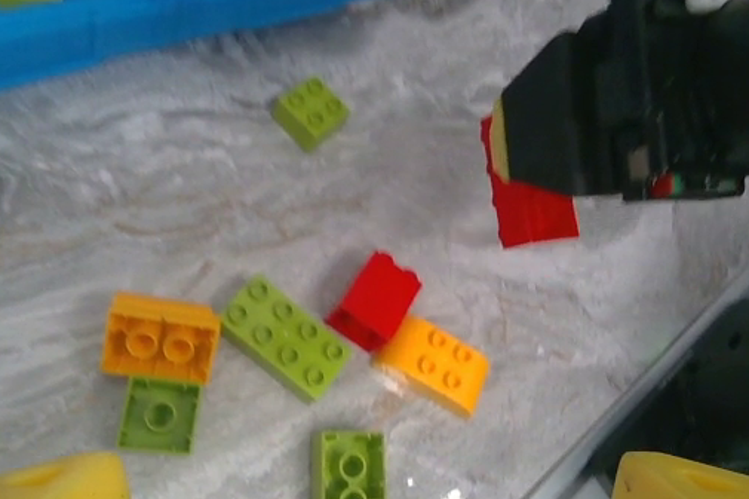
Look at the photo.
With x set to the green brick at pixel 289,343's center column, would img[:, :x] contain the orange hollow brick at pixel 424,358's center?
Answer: no
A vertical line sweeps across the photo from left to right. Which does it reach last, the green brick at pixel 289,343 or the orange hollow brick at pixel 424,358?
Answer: the orange hollow brick
